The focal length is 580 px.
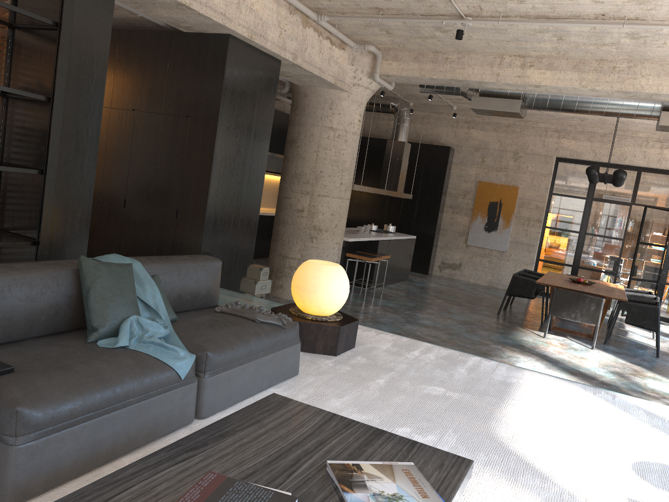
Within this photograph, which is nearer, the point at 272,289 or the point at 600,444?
the point at 600,444

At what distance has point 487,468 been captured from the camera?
2.86 metres

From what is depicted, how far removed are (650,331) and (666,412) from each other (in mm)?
7040

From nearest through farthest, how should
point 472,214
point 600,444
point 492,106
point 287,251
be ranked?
1. point 600,444
2. point 492,106
3. point 287,251
4. point 472,214

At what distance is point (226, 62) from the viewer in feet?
18.8

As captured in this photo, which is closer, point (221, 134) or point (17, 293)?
point (17, 293)

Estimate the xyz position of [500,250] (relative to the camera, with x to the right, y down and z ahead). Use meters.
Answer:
(3.80, -0.01, 13.25)

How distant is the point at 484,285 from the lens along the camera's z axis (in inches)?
529

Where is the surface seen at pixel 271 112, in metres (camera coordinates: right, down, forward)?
(-0.72, -1.58, 6.60)

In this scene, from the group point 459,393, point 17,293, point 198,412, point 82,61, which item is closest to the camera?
point 17,293

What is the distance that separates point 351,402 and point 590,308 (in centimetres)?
604

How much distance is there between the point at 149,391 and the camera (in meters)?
2.51

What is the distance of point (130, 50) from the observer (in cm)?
623

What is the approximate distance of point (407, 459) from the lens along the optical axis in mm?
2124

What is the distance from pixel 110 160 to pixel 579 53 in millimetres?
5481

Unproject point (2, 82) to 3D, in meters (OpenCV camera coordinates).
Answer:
(-2.47, -1.25, 4.32)

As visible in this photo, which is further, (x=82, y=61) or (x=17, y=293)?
(x=82, y=61)

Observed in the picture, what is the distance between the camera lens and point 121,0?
510 cm

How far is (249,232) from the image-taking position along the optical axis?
6.66 m

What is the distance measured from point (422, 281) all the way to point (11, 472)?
35.7ft

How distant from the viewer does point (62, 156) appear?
4180 millimetres

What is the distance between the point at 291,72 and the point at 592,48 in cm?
348

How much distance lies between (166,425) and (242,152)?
4.05 metres
